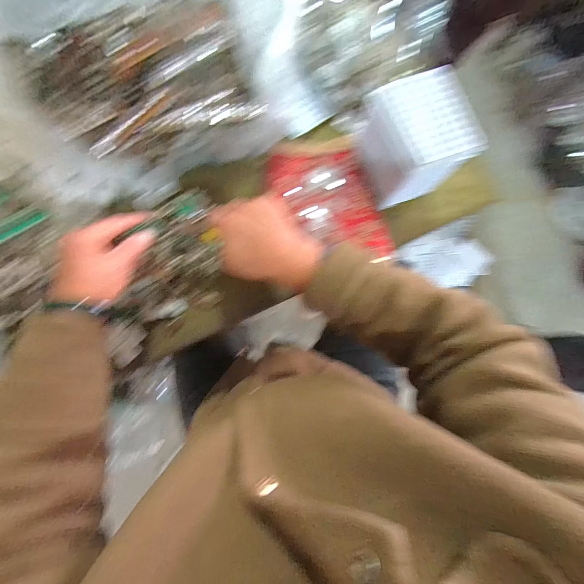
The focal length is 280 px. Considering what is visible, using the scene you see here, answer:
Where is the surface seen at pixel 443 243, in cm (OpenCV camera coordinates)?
(50.4, -16.1, 91.8)

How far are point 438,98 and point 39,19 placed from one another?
45.1 cm

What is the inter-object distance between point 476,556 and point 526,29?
198.5 centimetres

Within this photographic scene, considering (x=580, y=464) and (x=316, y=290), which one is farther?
(x=316, y=290)

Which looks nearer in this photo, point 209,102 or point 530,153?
point 209,102

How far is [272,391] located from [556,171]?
170.3 cm

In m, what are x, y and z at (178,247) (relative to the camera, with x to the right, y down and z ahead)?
(-0.159, -0.062, 0.385)

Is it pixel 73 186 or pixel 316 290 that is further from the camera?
pixel 73 186

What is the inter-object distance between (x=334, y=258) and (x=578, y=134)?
1553 millimetres

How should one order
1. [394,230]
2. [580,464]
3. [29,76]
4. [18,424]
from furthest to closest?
[394,230]
[29,76]
[18,424]
[580,464]

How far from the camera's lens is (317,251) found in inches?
11.60

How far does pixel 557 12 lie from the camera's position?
1.129 metres

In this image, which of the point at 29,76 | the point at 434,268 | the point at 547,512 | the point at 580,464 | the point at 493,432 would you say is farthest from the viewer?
the point at 434,268

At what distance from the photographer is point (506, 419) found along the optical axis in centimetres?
19.2

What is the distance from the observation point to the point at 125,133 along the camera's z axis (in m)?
0.338

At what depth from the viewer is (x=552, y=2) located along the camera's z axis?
112.4 cm

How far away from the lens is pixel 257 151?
0.428 meters

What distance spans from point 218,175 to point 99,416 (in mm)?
355

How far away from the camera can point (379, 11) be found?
15.71 inches

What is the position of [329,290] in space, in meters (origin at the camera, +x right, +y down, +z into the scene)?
(0.038, -0.001, 0.281)

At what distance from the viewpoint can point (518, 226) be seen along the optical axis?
1.477 metres

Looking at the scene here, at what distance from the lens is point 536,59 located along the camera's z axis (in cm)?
126.5

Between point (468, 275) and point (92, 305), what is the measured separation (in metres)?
0.965
